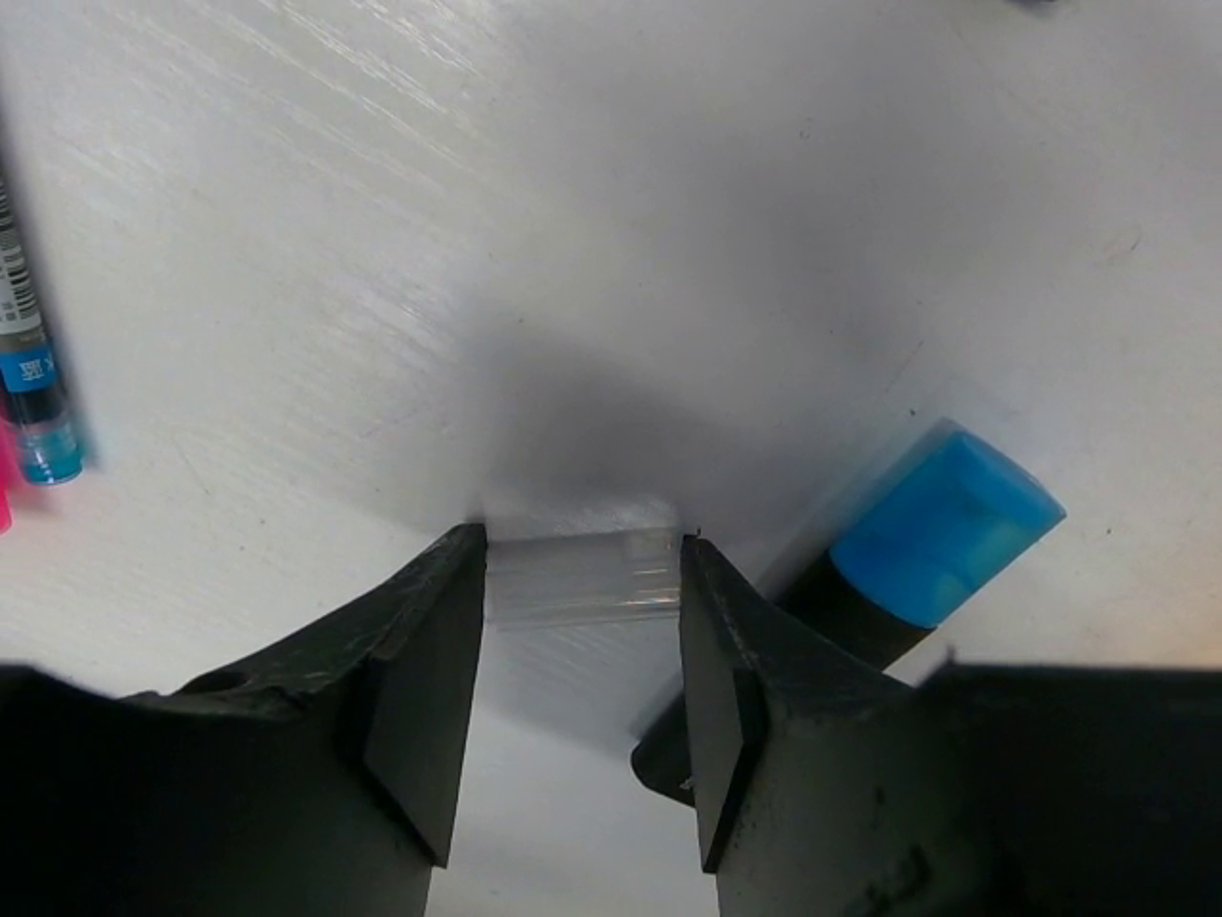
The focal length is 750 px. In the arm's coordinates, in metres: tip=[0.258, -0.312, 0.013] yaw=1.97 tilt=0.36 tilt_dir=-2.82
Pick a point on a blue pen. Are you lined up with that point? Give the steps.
Blue pen: at (35, 402)
Spot straight below the gripper: (580, 543)
Gap right in the picture ≈ -0.095 m
Gap up in the picture ≈ 0.034 m
Picture right, in the arm's axes = (cos(yaw), sin(yaw)) = (cos(1.97), sin(1.97)) = (-0.389, 0.921)
Picture up, in the arm's axes = (-sin(yaw), cos(yaw)) = (-0.921, -0.389)
Move = gap right · picture right + gap up · picture up = -0.095 · (-0.389, 0.921) + 0.034 · (-0.921, -0.389) = (0.006, -0.101) m
Target = tip + move = (0.258, -0.312) + (0.006, -0.101) = (0.264, -0.413) m
Distance to move = √(0.006² + (-0.101)²) = 0.101 m
Lined up (within 0.02 m)? 0.101 ≥ 0.02, so no
